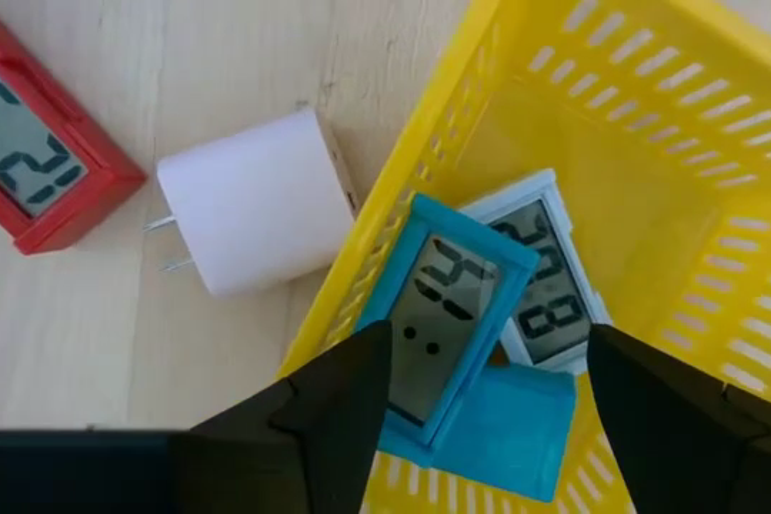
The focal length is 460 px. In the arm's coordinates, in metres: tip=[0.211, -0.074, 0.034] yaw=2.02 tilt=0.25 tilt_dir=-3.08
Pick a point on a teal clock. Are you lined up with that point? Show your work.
Teal clock: at (441, 321)
Going straight down, the gripper lands at: (483, 334)
Gap right in the picture ≈ -0.010 m
Gap up in the picture ≈ 0.003 m
Picture right, in the arm's axes = (cos(yaw), sin(yaw)) = (cos(2.02), sin(2.02)) = (-0.434, 0.901)
Picture up, in the arm's axes = (-sin(yaw), cos(yaw)) = (-0.901, -0.434)
Move = gap right × picture right + gap up × picture up = -0.010 × (-0.434, 0.901) + 0.003 × (-0.901, -0.434) = (0.002, -0.010) m
Target = tip + move = (0.211, -0.074) + (0.002, -0.010) = (0.213, -0.084) m
Length of the move = √(0.002² + (-0.010)²) = 0.010 m
Lined up (within 0.02 m)? 0.010 < 0.02, so yes
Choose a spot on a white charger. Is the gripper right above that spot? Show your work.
White charger: at (256, 200)
Going straight down, the gripper lands at: (483, 334)
Gap right in the picture ≈ -0.057 m
Gap up in the picture ≈ 0.034 m
Picture right, in the arm's axes = (cos(yaw), sin(yaw)) = (cos(2.02), sin(2.02)) = (-0.434, 0.901)
Picture up, in the arm's axes = (-sin(yaw), cos(yaw)) = (-0.901, -0.434)
Move = gap right × picture right + gap up × picture up = -0.057 × (-0.434, 0.901) + 0.034 × (-0.901, -0.434) = (-0.006, -0.066) m
Target = tip + move = (0.211, -0.074) + (-0.006, -0.066) = (0.205, -0.140) m
Length of the move = √((-0.006)² + (-0.066)²) = 0.066 m
Lined up (within 0.02 m)? 0.066 ≥ 0.02, so no
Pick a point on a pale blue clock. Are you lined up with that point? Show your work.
Pale blue clock: at (547, 291)
Going straight down, the gripper lands at: (483, 334)
Gap right in the picture ≈ 0.023 m
Gap up in the picture ≈ 0.007 m
Picture right, in the arm's axes = (cos(yaw), sin(yaw)) = (cos(2.02), sin(2.02)) = (-0.434, 0.901)
Picture up, in the arm's axes = (-sin(yaw), cos(yaw)) = (-0.901, -0.434)
Move = gap right × picture right + gap up × picture up = 0.023 × (-0.434, 0.901) + 0.007 × (-0.901, -0.434) = (-0.016, 0.018) m
Target = tip + move = (0.211, -0.074) + (-0.016, 0.018) = (0.195, -0.056) m
Length of the move = √((-0.016)² + 0.018²) = 0.024 m
Lined up (within 0.02 m)? 0.024 ≥ 0.02, so no
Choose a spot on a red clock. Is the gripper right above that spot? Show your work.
Red clock: at (43, 157)
Going straight down, the gripper lands at: (483, 334)
Gap right in the picture ≈ -0.117 m
Gap up in the picture ≈ 0.047 m
Picture right, in the arm's axes = (cos(yaw), sin(yaw)) = (cos(2.02), sin(2.02)) = (-0.434, 0.901)
Picture up, in the arm's axes = (-sin(yaw), cos(yaw)) = (-0.901, -0.434)
Move = gap right × picture right + gap up × picture up = -0.117 × (-0.434, 0.901) + 0.047 × (-0.901, -0.434) = (0.008, -0.126) m
Target = tip + move = (0.211, -0.074) + (0.008, -0.126) = (0.219, -0.200) m
Length of the move = √(0.008² + (-0.126)²) = 0.126 m
Lined up (within 0.02 m)? 0.126 ≥ 0.02, so no
